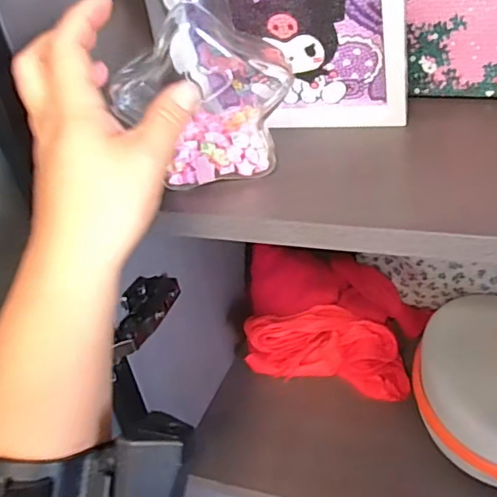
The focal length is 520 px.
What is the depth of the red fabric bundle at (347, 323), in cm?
59.1
